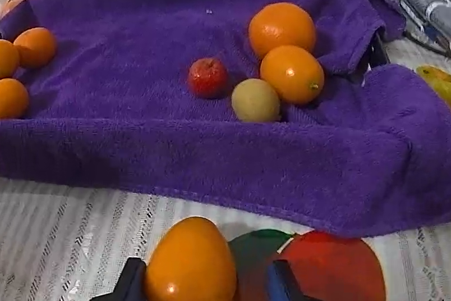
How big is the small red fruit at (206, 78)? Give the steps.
True size ~ 2.3 cm
Endpoints: (187, 78), (228, 78)
Size in the image = 228 - 187 = 41 px
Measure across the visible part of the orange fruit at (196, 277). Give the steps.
True size ~ 3.2 cm
Endpoints: (153, 251), (233, 299)
Size in the image = sqrt((233 - 153)**2 + (299 - 251)**2) = 93 px
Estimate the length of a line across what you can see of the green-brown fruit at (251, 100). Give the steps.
True size ~ 2.4 cm
Endpoints: (231, 100), (280, 100)
Size in the image = 280 - 231 = 49 px
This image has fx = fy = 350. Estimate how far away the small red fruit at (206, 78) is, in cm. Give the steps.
Distance from the camera = focal length * true size / size in the image = 350 * 2.3 / 41 = 19.6 cm
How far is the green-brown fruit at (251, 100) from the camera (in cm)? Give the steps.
Distance from the camera = focal length * true size / size in the image = 350 * 2.4 / 49 = 17.1 cm
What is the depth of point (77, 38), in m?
0.274
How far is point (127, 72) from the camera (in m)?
0.223
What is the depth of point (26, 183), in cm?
17.5
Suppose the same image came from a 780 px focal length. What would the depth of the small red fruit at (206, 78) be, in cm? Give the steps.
Distance from the camera = focal length * true size / size in the image = 780 * 2.3 / 41 = 43.8 cm
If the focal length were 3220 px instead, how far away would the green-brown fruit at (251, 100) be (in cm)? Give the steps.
Distance from the camera = focal length * true size / size in the image = 3220 * 2.4 / 49 = 157.7 cm
